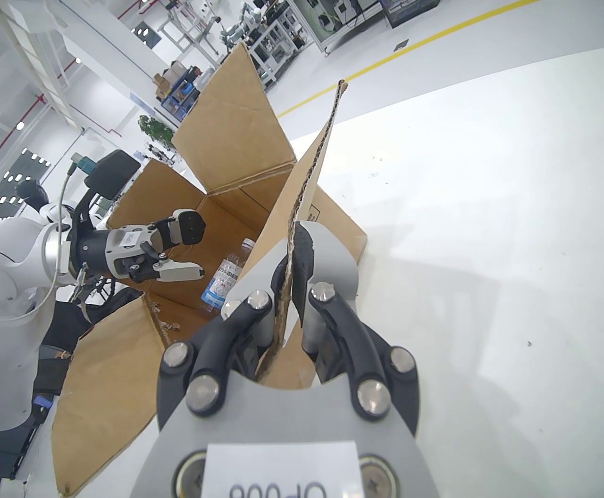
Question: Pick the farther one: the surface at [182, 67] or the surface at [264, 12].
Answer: The surface at [182, 67]

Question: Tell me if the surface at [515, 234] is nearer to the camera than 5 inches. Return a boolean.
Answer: False

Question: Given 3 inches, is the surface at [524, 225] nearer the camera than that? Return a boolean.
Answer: False

